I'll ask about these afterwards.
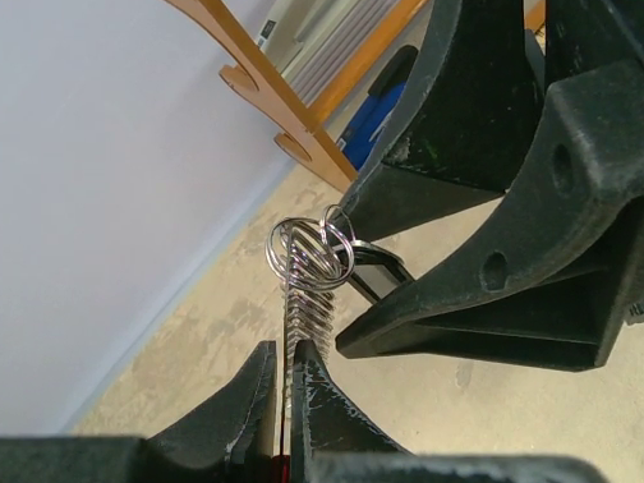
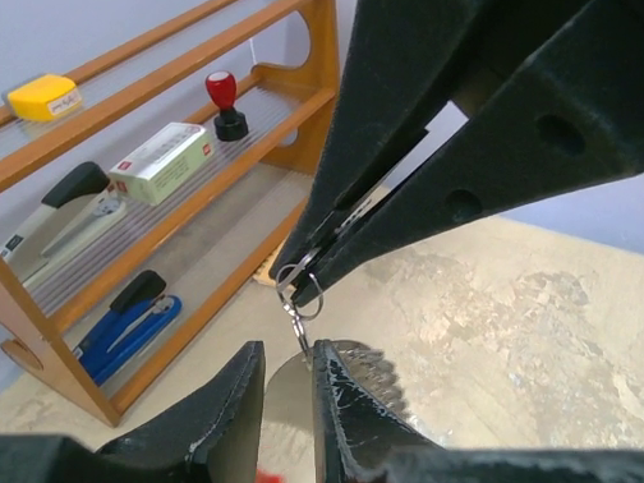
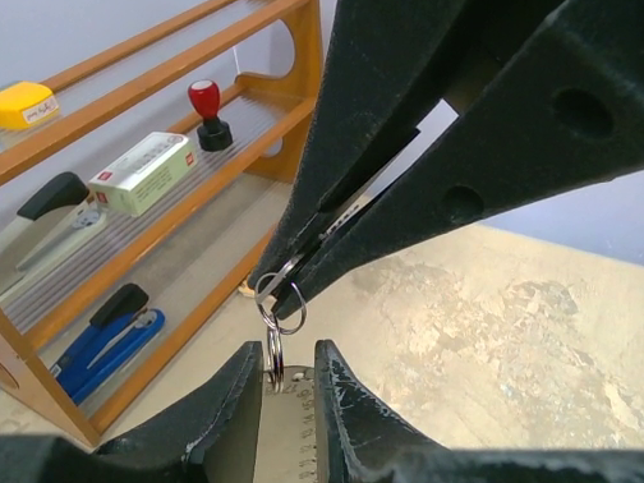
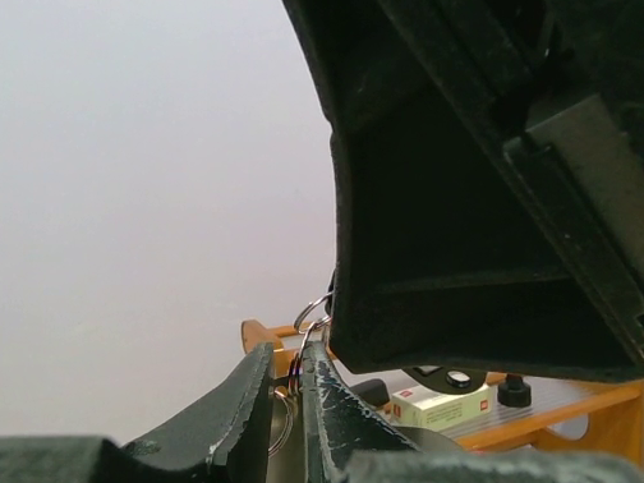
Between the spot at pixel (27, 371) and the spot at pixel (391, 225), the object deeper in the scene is the spot at pixel (27, 371).
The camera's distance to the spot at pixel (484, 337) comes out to 0.105 metres.
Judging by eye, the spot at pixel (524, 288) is 0.094 metres from the camera.
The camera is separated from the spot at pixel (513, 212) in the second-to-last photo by 0.709 metres.
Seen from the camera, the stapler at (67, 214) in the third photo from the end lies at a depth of 0.475 metres.
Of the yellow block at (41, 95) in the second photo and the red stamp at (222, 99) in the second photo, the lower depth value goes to the yellow block.
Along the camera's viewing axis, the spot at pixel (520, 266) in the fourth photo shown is 0.081 metres out.
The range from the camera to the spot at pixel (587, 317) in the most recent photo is 0.087 metres.
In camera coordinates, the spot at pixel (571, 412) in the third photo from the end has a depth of 0.476 metres.
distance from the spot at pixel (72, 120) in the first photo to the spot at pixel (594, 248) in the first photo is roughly 0.511 metres
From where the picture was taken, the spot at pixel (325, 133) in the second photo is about 0.744 metres away.
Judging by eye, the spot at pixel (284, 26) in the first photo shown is 0.433 metres from the camera.
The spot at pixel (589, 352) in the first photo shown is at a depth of 0.141 metres.
